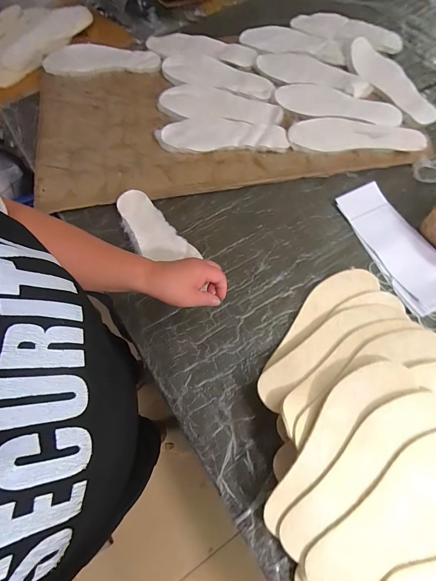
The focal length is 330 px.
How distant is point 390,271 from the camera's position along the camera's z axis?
597mm

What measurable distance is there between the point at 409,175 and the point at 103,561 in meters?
1.351

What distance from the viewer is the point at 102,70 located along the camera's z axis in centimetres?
79.1

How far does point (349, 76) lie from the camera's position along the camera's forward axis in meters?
0.765

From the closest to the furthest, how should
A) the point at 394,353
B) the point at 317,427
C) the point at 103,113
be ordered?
1. the point at 317,427
2. the point at 394,353
3. the point at 103,113

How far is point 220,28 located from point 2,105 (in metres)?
0.631

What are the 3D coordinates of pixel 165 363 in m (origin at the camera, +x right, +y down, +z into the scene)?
(-0.084, 0.118, 0.539)

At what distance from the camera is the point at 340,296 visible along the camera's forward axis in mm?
574

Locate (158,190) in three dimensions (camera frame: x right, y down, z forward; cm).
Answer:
(-12.0, -20.2, 67.9)

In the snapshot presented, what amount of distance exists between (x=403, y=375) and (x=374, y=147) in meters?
0.484

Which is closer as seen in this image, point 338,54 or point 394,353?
point 394,353

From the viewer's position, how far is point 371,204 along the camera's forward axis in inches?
25.57

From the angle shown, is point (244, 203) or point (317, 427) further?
point (244, 203)

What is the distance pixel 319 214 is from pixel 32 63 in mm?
795

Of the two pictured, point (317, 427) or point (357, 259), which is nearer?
point (317, 427)

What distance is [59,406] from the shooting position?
10.25 inches

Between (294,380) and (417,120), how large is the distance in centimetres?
62.5

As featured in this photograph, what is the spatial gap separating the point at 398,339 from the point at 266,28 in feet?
2.691

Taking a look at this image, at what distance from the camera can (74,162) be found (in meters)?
0.700

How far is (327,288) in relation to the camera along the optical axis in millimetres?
585

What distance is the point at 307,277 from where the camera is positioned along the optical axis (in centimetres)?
60.4

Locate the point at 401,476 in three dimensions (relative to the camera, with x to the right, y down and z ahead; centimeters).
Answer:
(21.6, 21.9, 39.4)

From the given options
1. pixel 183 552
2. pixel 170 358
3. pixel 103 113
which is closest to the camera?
pixel 170 358
